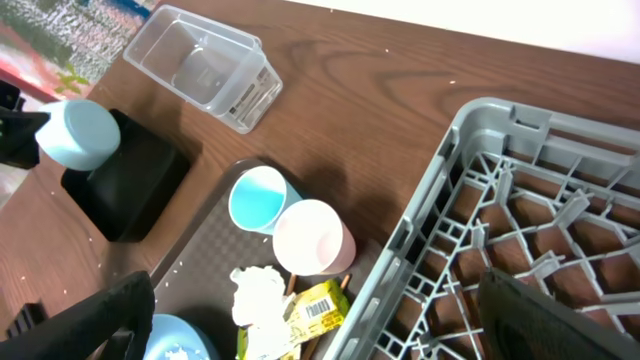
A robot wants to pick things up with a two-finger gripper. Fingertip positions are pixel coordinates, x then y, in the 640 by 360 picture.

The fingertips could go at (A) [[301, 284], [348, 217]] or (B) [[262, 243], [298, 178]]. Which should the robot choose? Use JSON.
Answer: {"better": "B", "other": "off_balance"}

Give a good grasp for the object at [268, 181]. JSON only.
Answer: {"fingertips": [[268, 252], [311, 195]]}

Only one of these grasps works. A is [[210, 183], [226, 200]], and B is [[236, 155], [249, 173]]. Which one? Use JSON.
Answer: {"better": "A", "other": "off_balance"}

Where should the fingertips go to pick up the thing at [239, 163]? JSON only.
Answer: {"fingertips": [[200, 197], [207, 222]]}

